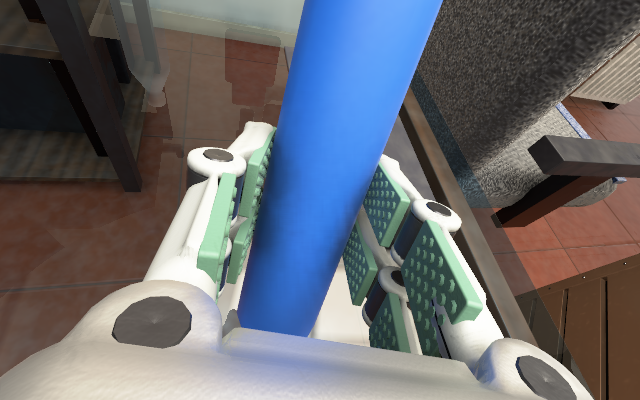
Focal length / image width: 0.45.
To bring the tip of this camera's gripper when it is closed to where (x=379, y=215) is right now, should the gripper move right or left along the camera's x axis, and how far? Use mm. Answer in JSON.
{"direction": "right", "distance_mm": 26}

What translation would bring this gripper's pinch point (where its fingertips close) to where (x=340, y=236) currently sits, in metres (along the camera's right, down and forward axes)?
(0.012, 0.012, -0.005)

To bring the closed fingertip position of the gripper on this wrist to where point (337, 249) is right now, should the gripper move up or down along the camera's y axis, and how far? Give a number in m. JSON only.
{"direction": "down", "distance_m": 0.019}

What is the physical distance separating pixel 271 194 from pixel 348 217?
32mm

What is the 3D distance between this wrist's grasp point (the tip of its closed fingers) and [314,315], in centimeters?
5.8

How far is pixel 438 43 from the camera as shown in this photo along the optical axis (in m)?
0.63

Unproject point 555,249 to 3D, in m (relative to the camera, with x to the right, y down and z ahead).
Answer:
(1.180, 0.248, 1.491)

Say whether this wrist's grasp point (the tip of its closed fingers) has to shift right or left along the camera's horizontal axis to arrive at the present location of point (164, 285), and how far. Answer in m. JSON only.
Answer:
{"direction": "left", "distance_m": 0.018}

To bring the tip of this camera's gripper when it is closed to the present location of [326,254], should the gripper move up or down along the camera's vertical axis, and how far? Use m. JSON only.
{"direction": "down", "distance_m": 0.020}

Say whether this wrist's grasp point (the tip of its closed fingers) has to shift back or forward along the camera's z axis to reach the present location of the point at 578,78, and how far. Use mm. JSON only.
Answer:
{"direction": "forward", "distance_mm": 294}

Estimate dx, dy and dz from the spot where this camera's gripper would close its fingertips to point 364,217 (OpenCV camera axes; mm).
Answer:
(25, 6, 13)

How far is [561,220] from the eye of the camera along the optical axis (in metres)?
1.63

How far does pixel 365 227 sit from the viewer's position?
135 mm

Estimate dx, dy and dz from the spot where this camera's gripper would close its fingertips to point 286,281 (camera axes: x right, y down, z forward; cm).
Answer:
(-1.1, 3.2, -0.1)

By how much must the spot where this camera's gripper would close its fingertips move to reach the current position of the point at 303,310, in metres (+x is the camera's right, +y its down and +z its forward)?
(-0.004, 0.049, 0.009)

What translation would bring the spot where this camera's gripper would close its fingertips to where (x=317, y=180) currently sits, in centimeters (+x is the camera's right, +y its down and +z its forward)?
(0.3, -1.0, -2.3)

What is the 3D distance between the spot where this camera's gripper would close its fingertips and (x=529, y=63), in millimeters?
494

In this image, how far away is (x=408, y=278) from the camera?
3.43 inches

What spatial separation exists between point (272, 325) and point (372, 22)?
0.13 metres
